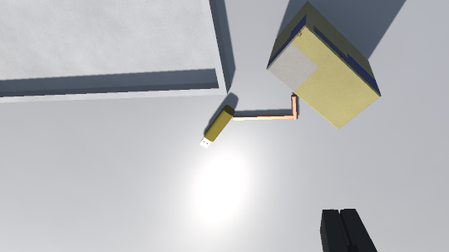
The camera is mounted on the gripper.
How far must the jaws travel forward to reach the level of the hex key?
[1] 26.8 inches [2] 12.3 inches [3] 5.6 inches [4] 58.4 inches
[3] 5.6 inches
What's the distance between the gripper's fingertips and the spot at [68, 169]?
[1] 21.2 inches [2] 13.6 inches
[2] 13.6 inches
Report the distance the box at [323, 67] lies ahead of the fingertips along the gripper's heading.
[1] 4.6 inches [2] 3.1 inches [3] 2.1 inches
[2] 3.1 inches
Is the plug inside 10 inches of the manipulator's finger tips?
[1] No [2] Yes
[2] Yes
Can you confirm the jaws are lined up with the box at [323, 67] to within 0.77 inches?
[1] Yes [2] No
[2] No
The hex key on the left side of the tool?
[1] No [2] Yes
[2] Yes
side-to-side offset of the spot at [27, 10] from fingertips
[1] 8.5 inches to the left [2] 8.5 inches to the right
[1] 8.5 inches to the left
